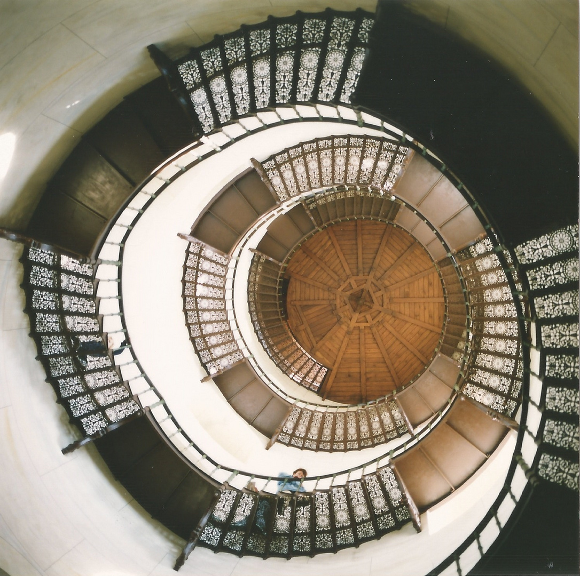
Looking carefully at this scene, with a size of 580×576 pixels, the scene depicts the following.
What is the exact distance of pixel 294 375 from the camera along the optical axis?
9391 millimetres

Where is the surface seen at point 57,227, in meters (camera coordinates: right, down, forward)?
(-2.72, -0.71, 4.23)

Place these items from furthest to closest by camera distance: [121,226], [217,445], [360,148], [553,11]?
[217,445]
[360,148]
[121,226]
[553,11]

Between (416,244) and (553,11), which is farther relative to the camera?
(416,244)

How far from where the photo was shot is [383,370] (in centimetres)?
1009

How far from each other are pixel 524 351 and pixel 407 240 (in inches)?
244

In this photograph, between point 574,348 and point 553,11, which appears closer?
point 553,11

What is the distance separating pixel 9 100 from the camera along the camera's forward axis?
139 inches

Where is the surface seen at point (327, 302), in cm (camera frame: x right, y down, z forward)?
(107, 41, 1037)

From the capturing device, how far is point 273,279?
9375 millimetres

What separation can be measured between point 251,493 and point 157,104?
227 inches

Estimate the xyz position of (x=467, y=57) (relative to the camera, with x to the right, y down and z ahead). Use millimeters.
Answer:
(1507, -1956, 3062)

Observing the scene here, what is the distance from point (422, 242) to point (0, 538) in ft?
27.1

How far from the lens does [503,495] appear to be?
4.16 m

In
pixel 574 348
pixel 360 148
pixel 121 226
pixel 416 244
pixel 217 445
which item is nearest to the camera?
pixel 574 348

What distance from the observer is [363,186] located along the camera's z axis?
5.98 m

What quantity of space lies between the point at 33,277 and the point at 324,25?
171 inches

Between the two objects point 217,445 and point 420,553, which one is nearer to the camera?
point 420,553

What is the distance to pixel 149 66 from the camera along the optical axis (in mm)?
3877

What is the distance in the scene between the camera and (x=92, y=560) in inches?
201

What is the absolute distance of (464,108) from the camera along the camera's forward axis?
3131 mm

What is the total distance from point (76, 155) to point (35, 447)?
12.6ft

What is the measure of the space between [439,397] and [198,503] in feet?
15.3
